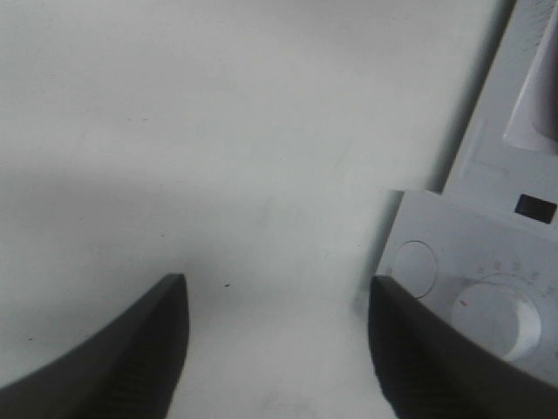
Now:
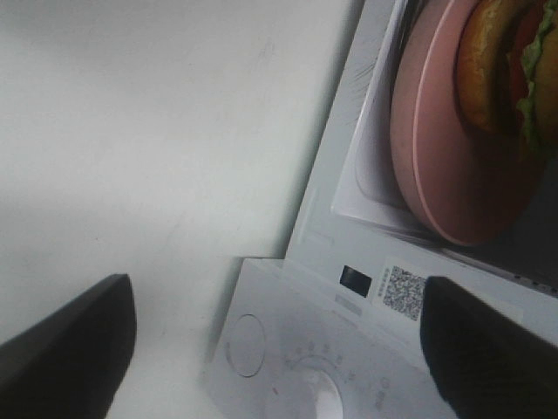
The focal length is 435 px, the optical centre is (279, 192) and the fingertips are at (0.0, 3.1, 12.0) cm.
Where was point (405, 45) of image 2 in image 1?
out of view
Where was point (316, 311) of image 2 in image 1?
[502, 232]
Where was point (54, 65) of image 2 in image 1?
out of view
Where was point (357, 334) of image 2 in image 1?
[555, 252]
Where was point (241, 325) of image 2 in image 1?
[404, 251]
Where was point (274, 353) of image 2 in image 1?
[449, 274]
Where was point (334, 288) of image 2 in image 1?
[511, 216]
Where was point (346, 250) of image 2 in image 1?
[524, 179]
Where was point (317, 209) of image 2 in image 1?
[485, 140]
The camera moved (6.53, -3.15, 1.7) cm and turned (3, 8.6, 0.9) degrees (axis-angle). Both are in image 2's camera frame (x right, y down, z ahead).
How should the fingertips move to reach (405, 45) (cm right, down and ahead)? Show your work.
Same point in image 1: out of view, so can't triangulate
Depth by eye ~ 27.8 cm
Right of the camera = (x - centre x) * depth / focal length = (405 - 279) * 27.8 / 435 = 8.1 cm
Down from the camera = (y - centre y) * depth / focal length = (45 - 192) * 27.8 / 435 = -9.4 cm
From the fingertips = (right, down, depth) - fingertips = (8.1, -9.4, 27.8) - (0.0, 3.1, 12.0) = (8.1, -12.5, 15.8) cm
If I closed now, would that point be between the fingertips? no
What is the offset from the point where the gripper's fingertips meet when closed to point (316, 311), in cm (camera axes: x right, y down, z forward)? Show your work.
Same point in image 1: (502, 232)
Lens distortion: small
Without the rotation = (502, 232) rotated by (-3, -8.6, -0.9) degrees = (427, 249)
Shift in x = 427 - 316 = 111 px
Pixels from centre = 427 - 279 = 148 px
Depth = (focal length * move right - pixels from centre * move ahead) / shift = (435 * 6.53 - 148 * 1.7) / 111 = (2840.55 - 251.6) / 111 = 2588.95 / 111 = 23.3 cm
Right of the camera = (x - centre x) * depth / focal length = (316 - 279) * 23.3 / 435 = 2.0 cm
Down from the camera = (y - centre y) * depth / focal length = (311 - 192) * 23.3 / 435 = 6.4 cm
From the fingertips = (right, down, depth) - fingertips = (2.0, 6.4, 23.3) - (0.0, 3.1, 12.0) = (2.0, 3.3, 11.3) cm
If I closed now, would that point be between the fingertips? no
